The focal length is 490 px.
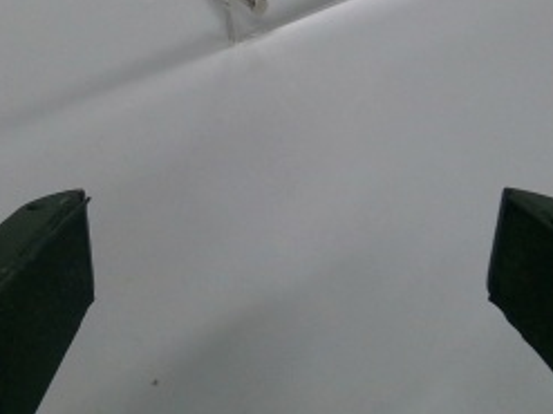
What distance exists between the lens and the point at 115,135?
0.19 m

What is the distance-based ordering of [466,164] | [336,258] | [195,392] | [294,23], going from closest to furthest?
[195,392], [336,258], [466,164], [294,23]

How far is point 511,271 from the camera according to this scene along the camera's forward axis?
94 millimetres

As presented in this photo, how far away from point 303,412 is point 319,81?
0.13 meters

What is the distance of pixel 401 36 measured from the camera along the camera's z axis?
0.733ft

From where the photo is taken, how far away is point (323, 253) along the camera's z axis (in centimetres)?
16.1

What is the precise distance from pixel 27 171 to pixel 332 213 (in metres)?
0.12

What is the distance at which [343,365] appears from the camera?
142mm

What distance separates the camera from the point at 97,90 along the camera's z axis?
0.20m

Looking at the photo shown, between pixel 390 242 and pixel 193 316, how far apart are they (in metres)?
0.07

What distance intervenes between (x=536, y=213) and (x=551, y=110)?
5.33 inches

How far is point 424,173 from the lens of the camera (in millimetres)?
180

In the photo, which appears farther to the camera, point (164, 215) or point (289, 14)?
point (289, 14)

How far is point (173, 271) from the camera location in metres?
0.16

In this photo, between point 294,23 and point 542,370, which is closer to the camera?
point 542,370

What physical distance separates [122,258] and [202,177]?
0.04 m

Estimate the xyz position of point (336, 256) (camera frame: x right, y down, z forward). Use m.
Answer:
(0.019, 0.016, 0.161)

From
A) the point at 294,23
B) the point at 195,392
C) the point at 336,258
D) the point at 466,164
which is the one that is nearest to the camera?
the point at 195,392

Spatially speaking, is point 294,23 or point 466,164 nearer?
point 466,164

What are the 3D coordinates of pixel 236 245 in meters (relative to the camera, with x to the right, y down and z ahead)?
(-0.014, 0.013, 0.162)

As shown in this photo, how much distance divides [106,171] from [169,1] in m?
0.11

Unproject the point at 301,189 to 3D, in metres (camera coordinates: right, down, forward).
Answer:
(0.008, -0.007, 0.176)

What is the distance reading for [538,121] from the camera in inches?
7.69
